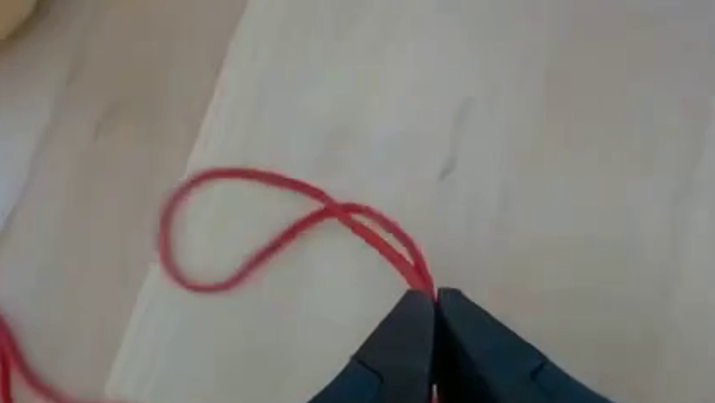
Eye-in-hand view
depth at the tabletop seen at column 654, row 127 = 149 mm
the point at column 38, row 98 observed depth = 178 mm
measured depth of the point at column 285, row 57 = 169 mm
